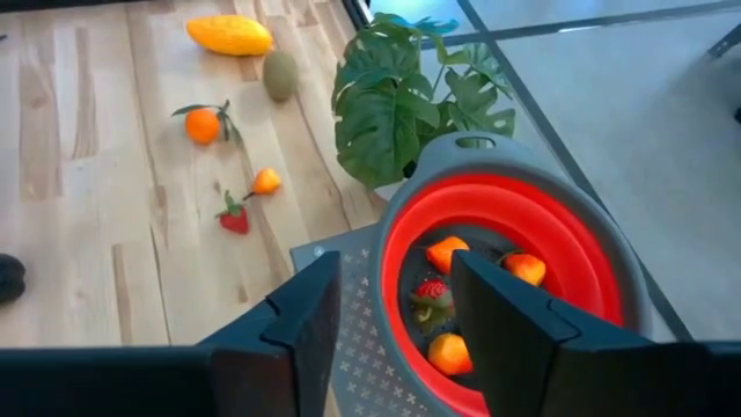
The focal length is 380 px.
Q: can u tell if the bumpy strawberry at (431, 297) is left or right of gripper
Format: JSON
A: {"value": "right"}
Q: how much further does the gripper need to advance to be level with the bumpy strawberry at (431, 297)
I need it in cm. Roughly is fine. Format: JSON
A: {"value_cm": 15}
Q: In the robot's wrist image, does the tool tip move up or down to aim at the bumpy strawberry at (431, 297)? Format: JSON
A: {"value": "down"}
